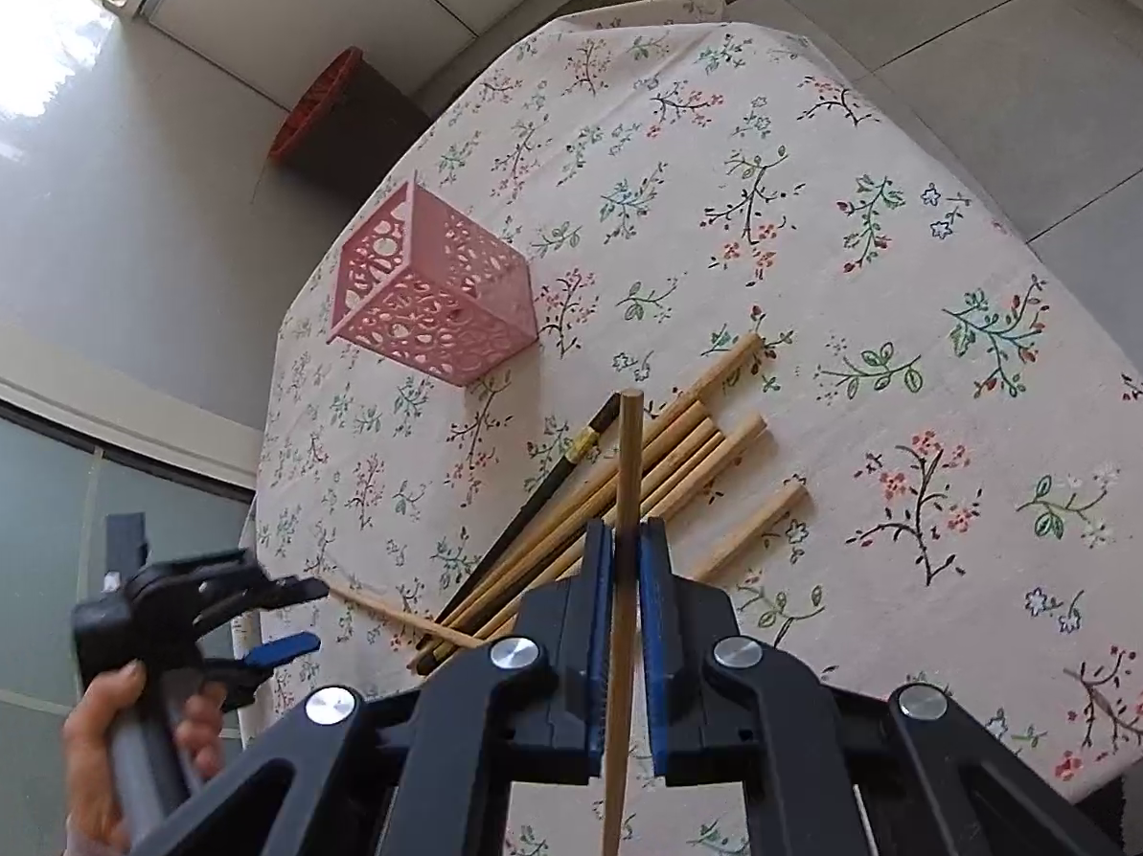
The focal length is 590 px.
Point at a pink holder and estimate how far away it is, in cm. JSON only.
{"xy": [431, 290], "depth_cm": 28.8}
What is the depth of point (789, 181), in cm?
28.0
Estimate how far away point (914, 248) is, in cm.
23.1
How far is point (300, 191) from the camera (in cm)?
98.9
